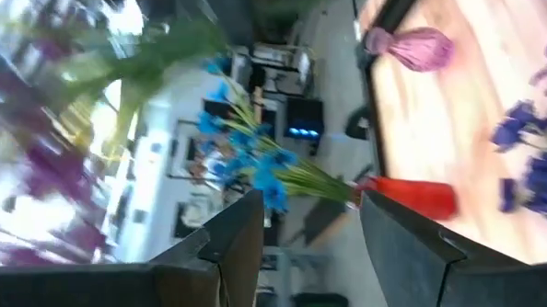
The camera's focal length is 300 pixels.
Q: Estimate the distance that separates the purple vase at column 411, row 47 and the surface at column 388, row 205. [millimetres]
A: They're about 380 millimetres apart.
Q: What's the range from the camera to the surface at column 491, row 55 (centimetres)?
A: Approximately 33.5 centimetres.
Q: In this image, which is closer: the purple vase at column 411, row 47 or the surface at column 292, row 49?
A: Closer: the purple vase at column 411, row 47
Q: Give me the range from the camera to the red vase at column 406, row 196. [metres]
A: 0.363 metres, roughly.
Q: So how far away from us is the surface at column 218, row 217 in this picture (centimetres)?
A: Roughly 8.2 centimetres from the viewpoint.
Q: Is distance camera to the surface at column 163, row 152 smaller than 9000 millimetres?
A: yes
